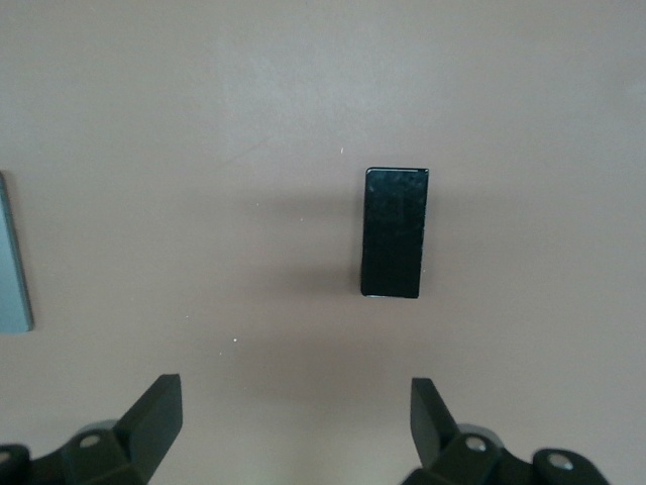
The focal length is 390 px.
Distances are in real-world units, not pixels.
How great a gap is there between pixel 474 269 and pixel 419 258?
0.074m

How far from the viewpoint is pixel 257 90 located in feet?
1.430

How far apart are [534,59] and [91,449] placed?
1.643 ft

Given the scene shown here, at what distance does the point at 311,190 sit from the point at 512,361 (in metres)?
0.345

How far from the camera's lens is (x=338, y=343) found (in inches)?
20.13

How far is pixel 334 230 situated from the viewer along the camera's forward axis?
1.558 feet

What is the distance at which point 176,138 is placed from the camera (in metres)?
0.451

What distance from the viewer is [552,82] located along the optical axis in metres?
0.427

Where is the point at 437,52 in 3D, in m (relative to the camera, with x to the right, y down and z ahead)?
(0.122, -0.209, 0.422)

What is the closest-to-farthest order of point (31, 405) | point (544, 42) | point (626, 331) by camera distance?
point (544, 42) < point (626, 331) < point (31, 405)

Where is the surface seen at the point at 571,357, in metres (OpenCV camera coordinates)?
(0.324, 0.149, 0.509)

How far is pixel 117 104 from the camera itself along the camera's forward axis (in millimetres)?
443

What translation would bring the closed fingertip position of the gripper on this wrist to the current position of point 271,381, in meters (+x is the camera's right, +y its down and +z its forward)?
(-0.063, 0.126, 0.364)

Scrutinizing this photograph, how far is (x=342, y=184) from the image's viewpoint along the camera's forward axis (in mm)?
461

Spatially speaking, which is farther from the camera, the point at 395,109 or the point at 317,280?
the point at 317,280

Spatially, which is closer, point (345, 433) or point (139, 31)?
point (139, 31)

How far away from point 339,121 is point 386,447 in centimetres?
44.5

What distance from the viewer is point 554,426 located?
1.754ft

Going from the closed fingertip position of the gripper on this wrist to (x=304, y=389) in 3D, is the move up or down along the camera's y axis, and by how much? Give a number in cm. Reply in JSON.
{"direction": "down", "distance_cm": 13.8}

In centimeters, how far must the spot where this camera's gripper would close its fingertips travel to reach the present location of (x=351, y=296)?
33.4

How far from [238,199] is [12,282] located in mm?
310

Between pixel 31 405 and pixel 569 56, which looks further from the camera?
pixel 31 405

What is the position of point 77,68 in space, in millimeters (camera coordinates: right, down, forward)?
(-279, -197, 434)

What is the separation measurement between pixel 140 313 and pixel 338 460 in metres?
0.344

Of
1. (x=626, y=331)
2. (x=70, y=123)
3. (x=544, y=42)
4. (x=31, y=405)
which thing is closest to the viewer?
(x=544, y=42)

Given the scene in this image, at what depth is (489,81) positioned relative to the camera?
1.404 ft

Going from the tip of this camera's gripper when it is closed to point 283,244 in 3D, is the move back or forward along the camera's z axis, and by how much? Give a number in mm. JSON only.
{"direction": "forward", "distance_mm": 316}
